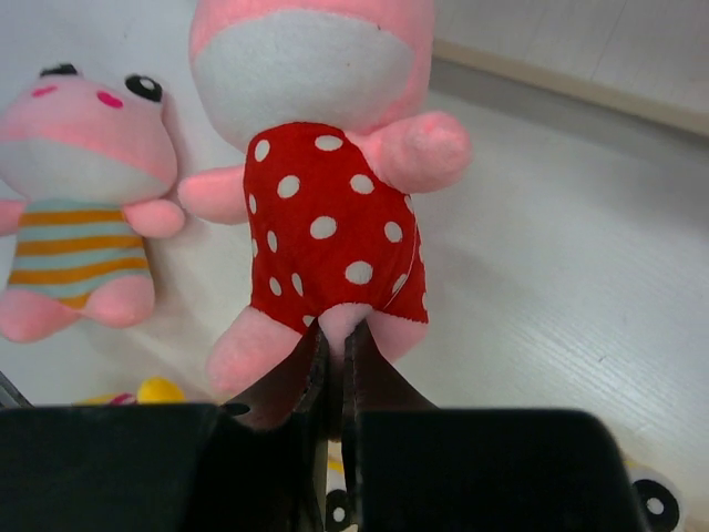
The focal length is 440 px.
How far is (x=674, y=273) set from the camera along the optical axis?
0.253 meters

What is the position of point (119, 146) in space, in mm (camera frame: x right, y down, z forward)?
(-150, -78, 275)

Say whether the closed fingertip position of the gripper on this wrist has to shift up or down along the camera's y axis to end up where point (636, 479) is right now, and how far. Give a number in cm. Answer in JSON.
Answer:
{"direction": "down", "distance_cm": 8.8}

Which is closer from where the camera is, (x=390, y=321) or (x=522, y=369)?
(x=390, y=321)

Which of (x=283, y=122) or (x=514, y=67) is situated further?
(x=514, y=67)

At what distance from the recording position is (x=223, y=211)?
17.6cm

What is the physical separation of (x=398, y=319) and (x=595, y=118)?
8.54 inches

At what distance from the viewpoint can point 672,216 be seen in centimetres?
25.7

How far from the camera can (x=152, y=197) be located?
304mm

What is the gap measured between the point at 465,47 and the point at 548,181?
9.9cm

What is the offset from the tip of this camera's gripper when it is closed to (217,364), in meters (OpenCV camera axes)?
(-0.046, 0.016, 0.013)

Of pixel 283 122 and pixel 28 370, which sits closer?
pixel 283 122

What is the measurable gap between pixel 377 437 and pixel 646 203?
0.291 meters

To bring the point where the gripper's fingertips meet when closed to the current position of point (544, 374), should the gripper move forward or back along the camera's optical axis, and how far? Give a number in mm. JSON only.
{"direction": "forward", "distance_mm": 114}

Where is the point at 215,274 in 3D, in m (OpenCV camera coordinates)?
(-0.103, 0.004, 0.321)

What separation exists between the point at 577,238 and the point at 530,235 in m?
0.028

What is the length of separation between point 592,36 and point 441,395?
214 mm

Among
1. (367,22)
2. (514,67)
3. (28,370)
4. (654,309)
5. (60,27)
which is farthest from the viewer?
(60,27)

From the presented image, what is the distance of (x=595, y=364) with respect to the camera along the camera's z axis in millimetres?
257

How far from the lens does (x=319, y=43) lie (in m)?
0.132

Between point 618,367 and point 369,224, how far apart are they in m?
0.204

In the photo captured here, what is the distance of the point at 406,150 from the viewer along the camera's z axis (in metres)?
0.132

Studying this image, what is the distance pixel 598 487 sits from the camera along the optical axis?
3.0 cm

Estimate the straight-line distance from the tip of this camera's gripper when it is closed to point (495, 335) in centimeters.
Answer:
15.5

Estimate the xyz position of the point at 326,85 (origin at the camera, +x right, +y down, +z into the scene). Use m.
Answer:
(-0.010, -0.058, 0.138)

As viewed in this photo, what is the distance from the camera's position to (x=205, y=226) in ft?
1.073

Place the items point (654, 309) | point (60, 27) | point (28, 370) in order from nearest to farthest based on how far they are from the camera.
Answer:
point (654, 309) < point (28, 370) < point (60, 27)
